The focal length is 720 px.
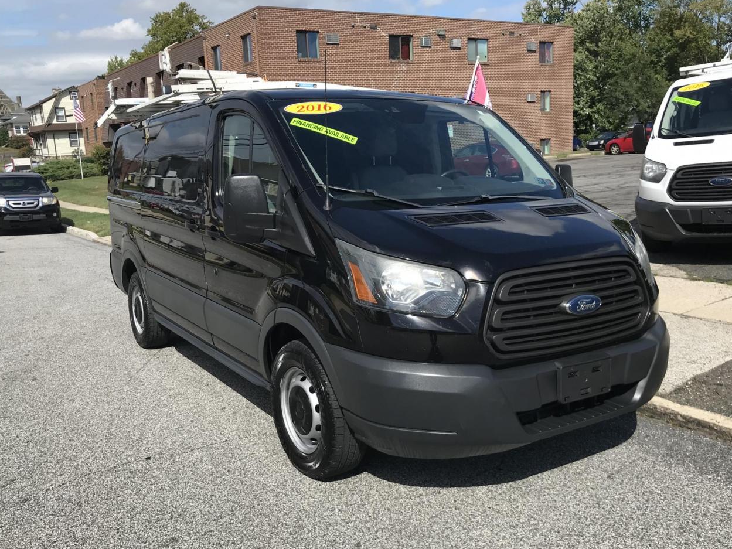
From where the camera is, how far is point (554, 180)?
4.62 metres

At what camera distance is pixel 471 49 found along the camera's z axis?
137ft

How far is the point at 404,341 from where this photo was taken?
128 inches

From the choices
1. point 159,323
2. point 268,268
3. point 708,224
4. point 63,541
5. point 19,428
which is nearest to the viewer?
point 63,541

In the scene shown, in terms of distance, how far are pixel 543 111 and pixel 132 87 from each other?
30.1m

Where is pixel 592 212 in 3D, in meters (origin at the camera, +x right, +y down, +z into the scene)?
(1.25, -0.34, 3.94)

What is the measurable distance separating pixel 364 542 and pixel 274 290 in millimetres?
1422

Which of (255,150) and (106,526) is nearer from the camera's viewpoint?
(106,526)

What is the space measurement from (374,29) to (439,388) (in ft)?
122

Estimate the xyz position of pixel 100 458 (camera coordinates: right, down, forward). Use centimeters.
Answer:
(-159, 111, 436)

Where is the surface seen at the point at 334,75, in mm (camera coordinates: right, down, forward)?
(-1596, -10267, 37189)

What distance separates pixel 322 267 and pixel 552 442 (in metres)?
1.83

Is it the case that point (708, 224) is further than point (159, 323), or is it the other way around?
point (708, 224)

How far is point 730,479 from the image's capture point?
12.2ft

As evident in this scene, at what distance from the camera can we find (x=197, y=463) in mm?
4239

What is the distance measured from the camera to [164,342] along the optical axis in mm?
6741

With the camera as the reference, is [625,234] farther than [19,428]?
No

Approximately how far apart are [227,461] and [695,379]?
319 centimetres

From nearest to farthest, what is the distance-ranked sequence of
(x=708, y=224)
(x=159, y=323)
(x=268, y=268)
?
(x=268, y=268) → (x=159, y=323) → (x=708, y=224)

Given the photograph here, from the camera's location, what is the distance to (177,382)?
19.1ft

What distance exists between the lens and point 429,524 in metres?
3.44

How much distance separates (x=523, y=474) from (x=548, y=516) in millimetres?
473

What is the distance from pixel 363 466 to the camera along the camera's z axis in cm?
398
